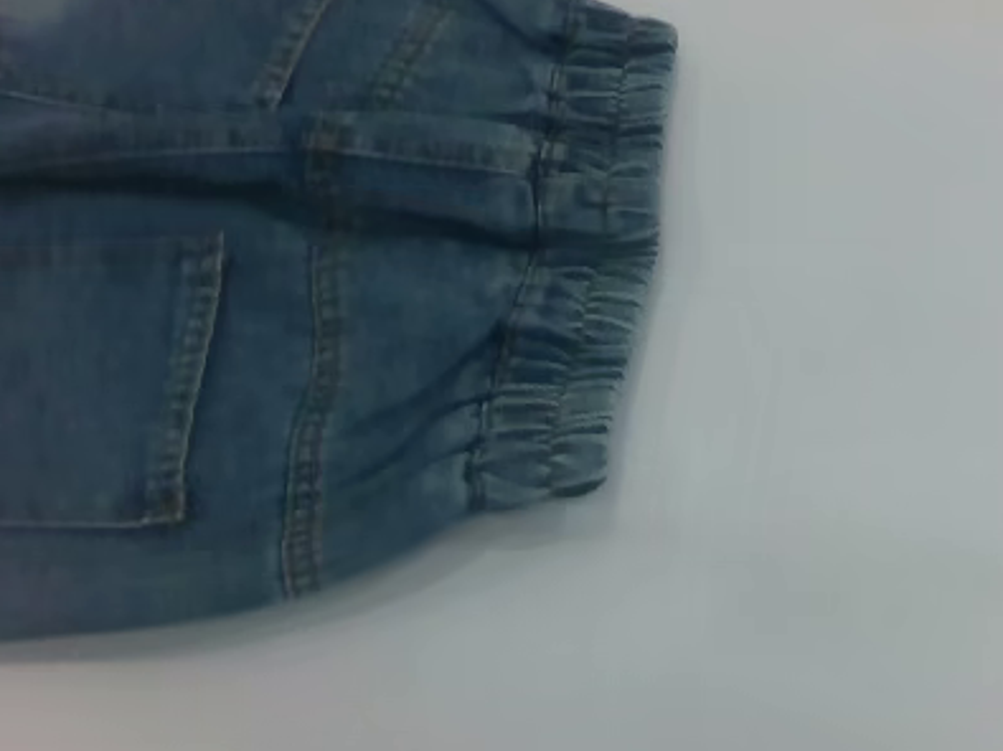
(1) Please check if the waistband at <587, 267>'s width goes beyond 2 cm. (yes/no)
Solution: yes
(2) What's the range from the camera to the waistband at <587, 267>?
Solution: 50.7 cm
